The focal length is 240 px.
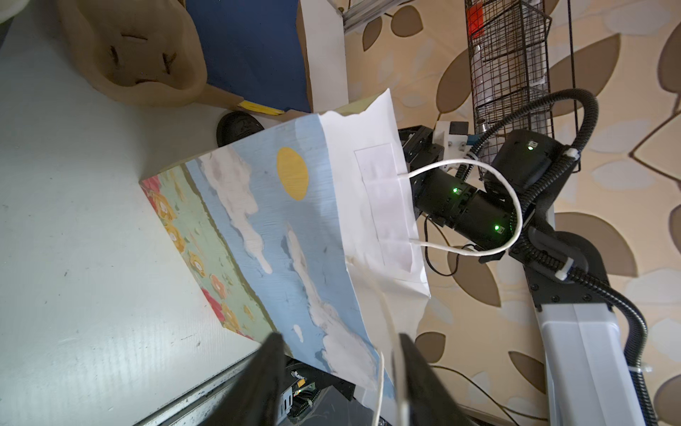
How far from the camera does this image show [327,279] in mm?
156

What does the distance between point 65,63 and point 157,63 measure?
7.5 centimetres

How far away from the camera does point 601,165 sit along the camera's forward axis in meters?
0.44

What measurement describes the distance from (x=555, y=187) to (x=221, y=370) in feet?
1.53

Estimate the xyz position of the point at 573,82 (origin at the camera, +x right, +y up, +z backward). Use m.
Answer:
(0.434, 0.227, -0.440)

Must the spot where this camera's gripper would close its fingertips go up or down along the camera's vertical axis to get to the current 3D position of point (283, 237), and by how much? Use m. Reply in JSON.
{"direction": "up", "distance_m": 0.035}

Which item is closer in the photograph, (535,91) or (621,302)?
(621,302)

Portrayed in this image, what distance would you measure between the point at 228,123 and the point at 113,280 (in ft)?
0.75

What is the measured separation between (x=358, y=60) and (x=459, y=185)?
588 mm

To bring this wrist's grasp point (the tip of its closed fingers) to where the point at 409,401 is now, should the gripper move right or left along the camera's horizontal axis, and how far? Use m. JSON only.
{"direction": "right", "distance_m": 0.023}

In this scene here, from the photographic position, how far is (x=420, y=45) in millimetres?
616

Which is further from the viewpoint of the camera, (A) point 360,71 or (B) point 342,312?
(A) point 360,71

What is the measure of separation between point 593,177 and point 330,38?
63.5 centimetres

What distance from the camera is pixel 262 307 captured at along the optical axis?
0.748 feet

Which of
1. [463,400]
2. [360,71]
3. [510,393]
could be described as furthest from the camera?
[360,71]

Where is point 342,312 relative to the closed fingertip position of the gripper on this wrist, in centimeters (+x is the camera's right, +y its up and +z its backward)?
(0.3, -1.3, -6.9)

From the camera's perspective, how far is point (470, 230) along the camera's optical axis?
28.0cm

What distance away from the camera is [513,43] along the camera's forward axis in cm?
43.1

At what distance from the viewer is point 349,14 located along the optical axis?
684mm

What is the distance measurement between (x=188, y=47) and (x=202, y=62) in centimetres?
1.7

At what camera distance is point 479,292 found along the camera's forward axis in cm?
56.2

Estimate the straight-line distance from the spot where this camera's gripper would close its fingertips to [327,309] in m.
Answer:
0.08

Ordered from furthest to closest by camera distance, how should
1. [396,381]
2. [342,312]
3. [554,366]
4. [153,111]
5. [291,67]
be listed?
[291,67] → [153,111] → [554,366] → [342,312] → [396,381]

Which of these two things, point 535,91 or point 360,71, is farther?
point 360,71

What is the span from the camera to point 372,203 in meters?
0.23

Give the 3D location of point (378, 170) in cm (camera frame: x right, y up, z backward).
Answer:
(3.6, 3.6, -21.5)

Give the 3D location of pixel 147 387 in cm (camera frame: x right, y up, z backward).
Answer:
(-21.8, -18.4, -26.8)
